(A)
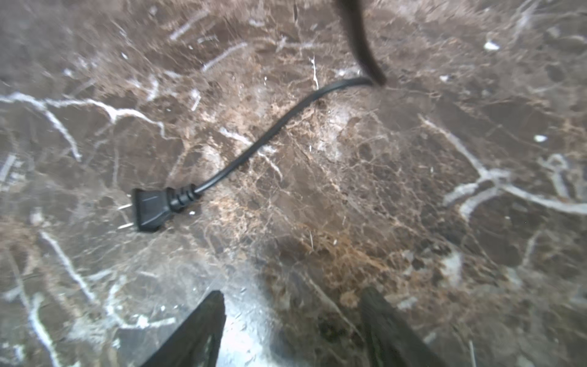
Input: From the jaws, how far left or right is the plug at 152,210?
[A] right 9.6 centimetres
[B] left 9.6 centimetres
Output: [B]
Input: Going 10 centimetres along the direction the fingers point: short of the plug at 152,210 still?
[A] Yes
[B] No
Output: [B]
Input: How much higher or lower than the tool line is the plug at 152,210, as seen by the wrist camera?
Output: up 1.0 centimetres
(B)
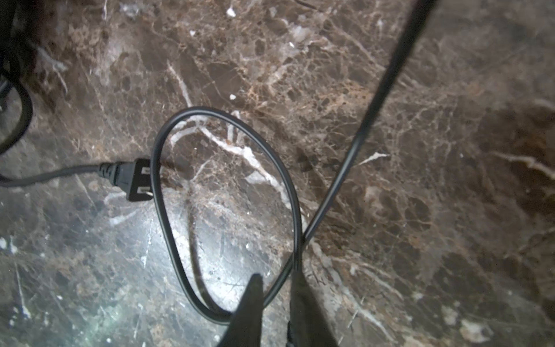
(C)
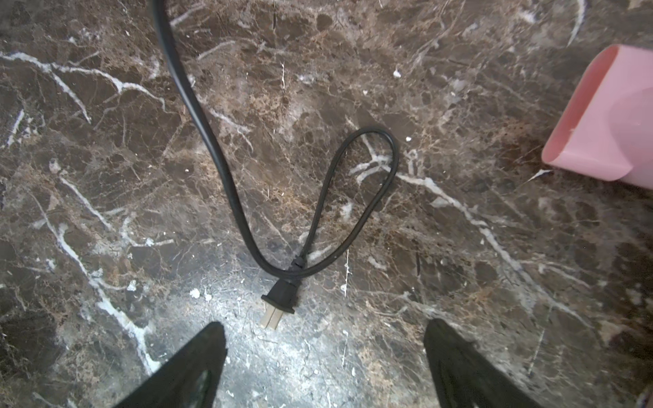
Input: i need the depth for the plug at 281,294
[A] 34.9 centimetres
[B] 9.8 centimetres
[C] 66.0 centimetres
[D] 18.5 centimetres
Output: [D]
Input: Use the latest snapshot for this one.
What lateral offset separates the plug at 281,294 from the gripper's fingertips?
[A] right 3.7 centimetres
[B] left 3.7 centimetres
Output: [B]
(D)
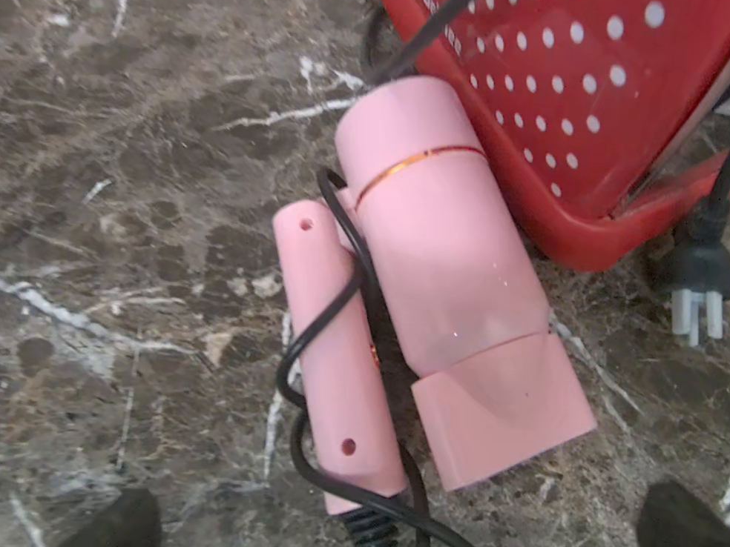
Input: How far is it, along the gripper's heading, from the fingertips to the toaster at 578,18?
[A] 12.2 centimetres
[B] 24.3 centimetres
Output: [A]
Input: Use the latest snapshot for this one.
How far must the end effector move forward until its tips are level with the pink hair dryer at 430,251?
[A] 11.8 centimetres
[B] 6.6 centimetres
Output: [A]
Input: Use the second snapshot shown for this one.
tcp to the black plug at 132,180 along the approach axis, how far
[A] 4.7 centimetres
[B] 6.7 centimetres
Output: [A]
